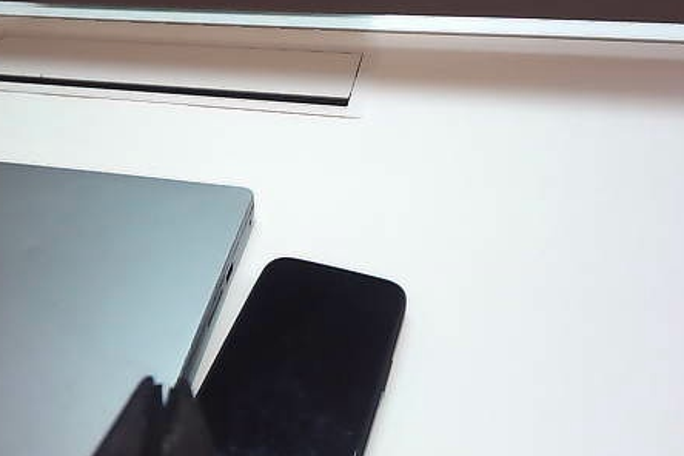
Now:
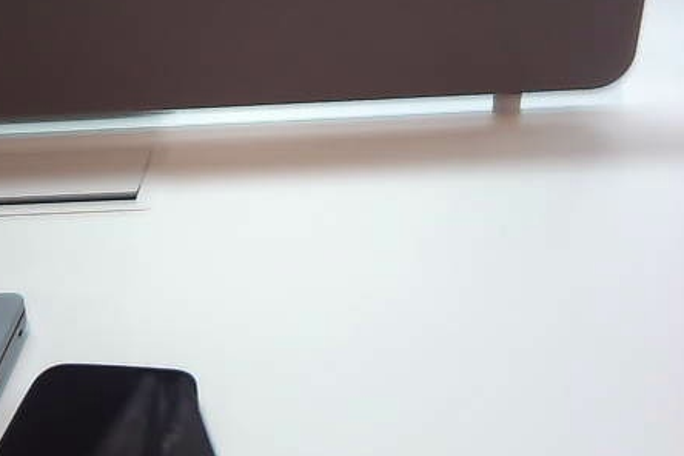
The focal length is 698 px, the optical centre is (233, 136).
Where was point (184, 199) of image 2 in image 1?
[394, 111]
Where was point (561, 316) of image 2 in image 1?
out of view
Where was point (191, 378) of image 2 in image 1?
[401, 290]
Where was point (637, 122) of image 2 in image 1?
out of view
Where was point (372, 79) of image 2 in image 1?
[610, 0]
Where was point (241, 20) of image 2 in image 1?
out of view
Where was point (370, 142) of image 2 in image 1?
[596, 69]
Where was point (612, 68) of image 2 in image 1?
out of view
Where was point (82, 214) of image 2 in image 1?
[297, 116]
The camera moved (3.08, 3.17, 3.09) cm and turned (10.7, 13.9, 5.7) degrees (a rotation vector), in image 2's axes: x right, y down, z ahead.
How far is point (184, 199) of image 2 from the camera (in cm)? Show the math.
Match in image 1: (394, 111)
Lens distortion: small
Without the rotation = (394, 111) rotated by (-10.7, -13.9, -5.7) degrees = (226, 234)
Parallax in x = 226 - 184 = 42 px
Pixels from centre = 226 - 233 = -7 px
Depth = (focal length * move right - pixels from centre * move ahead) / parallax = (698 * 3.08 - (-7) * 3.09) / 42 = (2149.84 - (-21.63)) / 42 = 2171.47 / 42 = 51.7 cm
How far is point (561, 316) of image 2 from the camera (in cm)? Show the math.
Match in image 1: out of view, so can't triangulate
Estimated depth: about 37.8 cm
